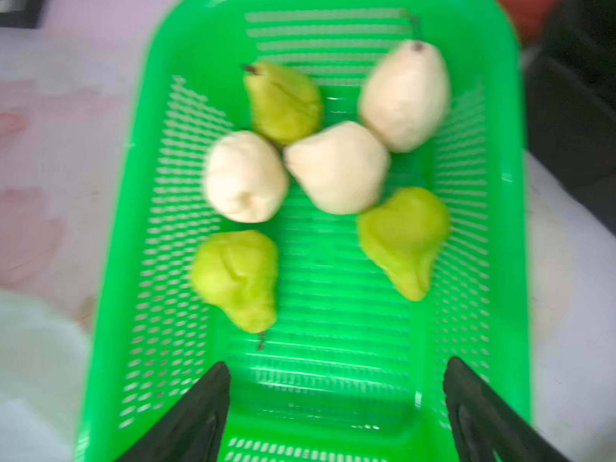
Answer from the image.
Prompt: On which side, left or right, of the fingers is the wrinkled yellow-green pear at (235, 262)?
Response: Left

Prompt: if the hand moves 4 cm straight ahead, does it still fall short of the wrinkled yellow-green pear at (235, 262)
Response: Yep

Prompt: Does reaching the green pear at (405, 228) mean moving the hand left or right?
Response: Right

Prompt: What forward advance puts the fingertips level with the basket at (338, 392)?
Response: ~8.7 cm

Prompt: How far sideways must you move the gripper to be aligned with the basket?
Response: 0.3 cm to the right

